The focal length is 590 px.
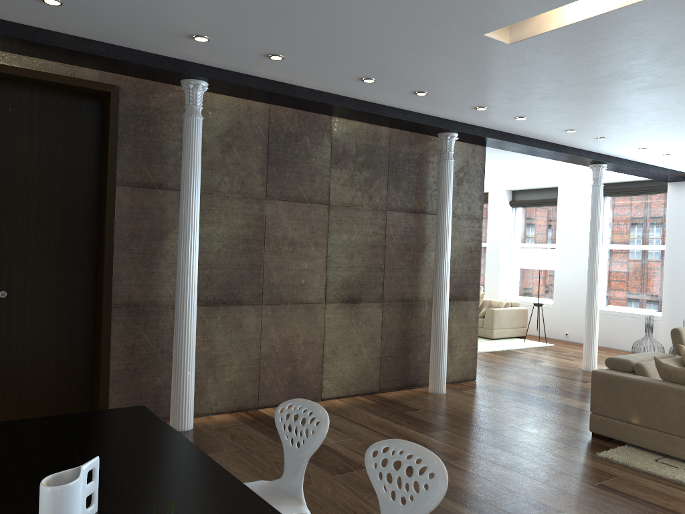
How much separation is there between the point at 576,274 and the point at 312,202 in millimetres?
7093

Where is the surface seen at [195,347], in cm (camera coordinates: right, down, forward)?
(-131, 81, 527)

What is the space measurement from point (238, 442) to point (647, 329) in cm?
724

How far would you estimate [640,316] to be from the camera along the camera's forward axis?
1014 cm

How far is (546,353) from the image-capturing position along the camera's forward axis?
9.71 metres

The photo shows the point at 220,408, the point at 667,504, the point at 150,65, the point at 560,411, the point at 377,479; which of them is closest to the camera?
the point at 377,479

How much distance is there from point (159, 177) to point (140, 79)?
0.81m

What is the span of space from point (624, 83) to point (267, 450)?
4084 mm

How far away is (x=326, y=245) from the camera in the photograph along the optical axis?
19.8 feet

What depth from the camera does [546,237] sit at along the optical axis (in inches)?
479

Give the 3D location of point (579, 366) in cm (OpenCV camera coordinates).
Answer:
(346, 160, 865)

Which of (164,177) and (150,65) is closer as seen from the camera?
(150,65)

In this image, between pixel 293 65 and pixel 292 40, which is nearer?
pixel 292 40

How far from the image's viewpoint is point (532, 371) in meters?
8.09

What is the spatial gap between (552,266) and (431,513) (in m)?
7.73

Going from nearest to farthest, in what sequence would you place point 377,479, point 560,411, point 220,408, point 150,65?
point 377,479, point 150,65, point 220,408, point 560,411

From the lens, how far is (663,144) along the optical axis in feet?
23.8

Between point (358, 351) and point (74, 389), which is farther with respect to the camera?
point (358, 351)

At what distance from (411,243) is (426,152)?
1063 mm

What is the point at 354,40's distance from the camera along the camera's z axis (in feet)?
13.5

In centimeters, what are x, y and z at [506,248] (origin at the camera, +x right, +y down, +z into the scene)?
(352, -18, 1275)

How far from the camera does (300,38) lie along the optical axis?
411 centimetres

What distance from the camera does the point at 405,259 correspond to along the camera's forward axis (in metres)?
6.64
